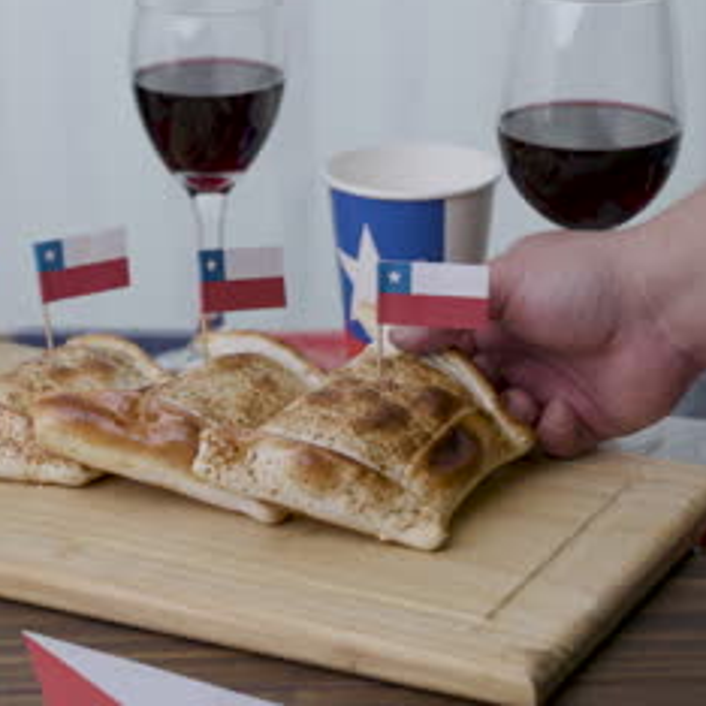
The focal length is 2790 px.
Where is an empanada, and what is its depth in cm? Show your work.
Location: (375, 448)
Endpoints: (197, 472), (526, 426)
Apparent size = sqrt((526 - 197)^2 + (472 - 426)^2) = 332 px
True size: about 12.8 cm
Depth = focal length * true size / apparent size = 2790 * 12.8 / 332 = 107.6 cm
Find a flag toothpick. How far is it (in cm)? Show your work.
Location: (79, 270)
Endpoints: (40, 297), (125, 236)
Apparent size = sqrt((125 - 40)^2 + (297 - 236)^2) = 105 px
True size: about 4.5 cm
Depth = focal length * true size / apparent size = 2790 * 4.5 / 105 = 119.6 cm
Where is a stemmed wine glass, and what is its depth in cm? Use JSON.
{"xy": [209, 85], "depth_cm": 121.7}
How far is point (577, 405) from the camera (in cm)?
116.8
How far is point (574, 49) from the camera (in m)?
1.161
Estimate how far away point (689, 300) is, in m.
1.160
